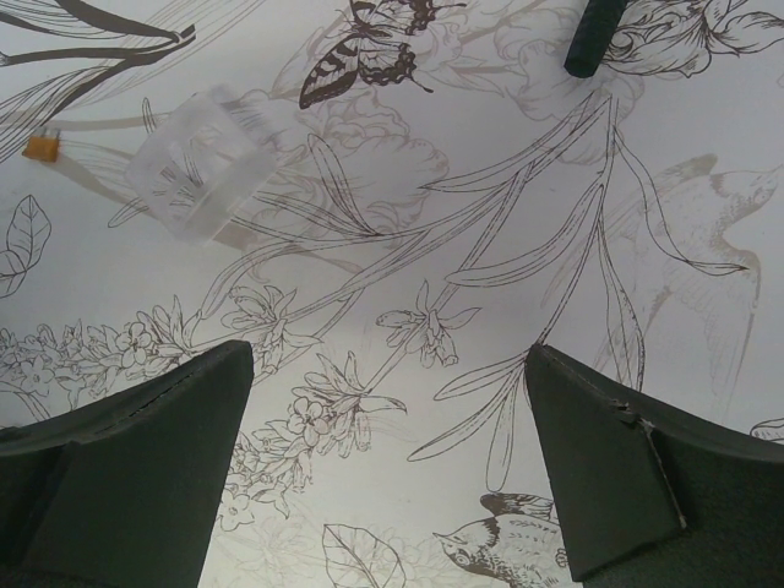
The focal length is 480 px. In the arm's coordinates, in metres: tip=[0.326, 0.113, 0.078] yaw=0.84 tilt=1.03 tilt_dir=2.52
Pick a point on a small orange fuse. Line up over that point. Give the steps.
Small orange fuse: pixel (42, 147)
Where the gripper would land: (414, 358)
Error right in the picture ≈ -0.209 m
Error up in the picture ≈ 0.119 m
Picture right, in the arm's axes = (cos(yaw), sin(yaw)) = (cos(0.84), sin(0.84)) = (0.667, 0.745)
Picture up, in the arm's axes = (-sin(yaw), cos(yaw)) = (-0.745, 0.667)
Move = error right × picture right + error up × picture up = -0.209 × (0.667, 0.745) + 0.119 × (-0.745, 0.667) = (-0.228, -0.076) m
Goal = tip + move = (0.326, 0.113) + (-0.228, -0.076) = (0.098, 0.037) m
Length of the move = √((-0.228)² + (-0.076)²) = 0.240 m
Lined up before the move (within 0.02 m)? 0.240 ≥ 0.02, so no
